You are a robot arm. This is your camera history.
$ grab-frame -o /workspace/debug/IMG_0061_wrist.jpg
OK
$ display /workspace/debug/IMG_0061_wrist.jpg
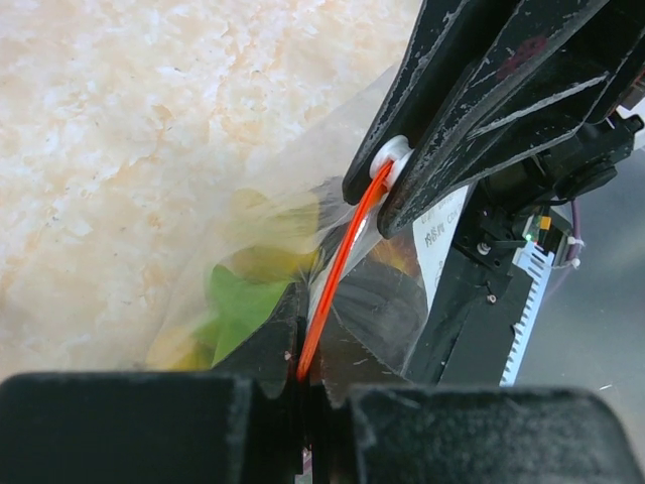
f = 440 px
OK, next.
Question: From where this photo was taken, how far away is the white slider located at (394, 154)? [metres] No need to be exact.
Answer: 0.13 m.

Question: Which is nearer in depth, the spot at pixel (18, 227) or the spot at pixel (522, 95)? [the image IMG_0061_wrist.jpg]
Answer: The spot at pixel (522, 95).

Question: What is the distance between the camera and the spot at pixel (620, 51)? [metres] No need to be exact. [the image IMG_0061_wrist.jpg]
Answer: 0.12 m.

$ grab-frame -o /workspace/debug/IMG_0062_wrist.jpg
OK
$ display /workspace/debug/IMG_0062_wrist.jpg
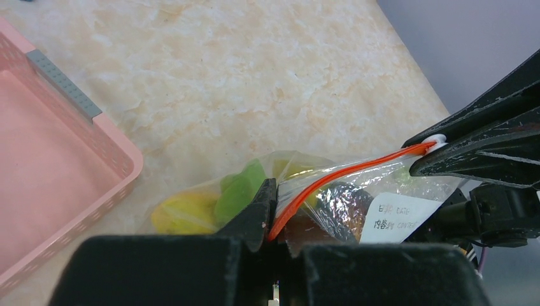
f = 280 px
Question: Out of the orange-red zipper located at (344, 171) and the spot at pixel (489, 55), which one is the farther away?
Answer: The spot at pixel (489, 55).

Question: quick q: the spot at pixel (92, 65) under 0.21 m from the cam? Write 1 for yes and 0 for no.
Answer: 0

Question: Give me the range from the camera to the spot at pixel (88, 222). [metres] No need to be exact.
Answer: 0.25 m.

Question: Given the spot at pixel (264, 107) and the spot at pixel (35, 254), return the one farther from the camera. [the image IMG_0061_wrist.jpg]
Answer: The spot at pixel (264, 107).

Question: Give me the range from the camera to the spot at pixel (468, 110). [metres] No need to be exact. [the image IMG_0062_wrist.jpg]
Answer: 0.16 m.

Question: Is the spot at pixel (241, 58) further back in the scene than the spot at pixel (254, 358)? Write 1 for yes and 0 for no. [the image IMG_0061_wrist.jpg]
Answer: 1

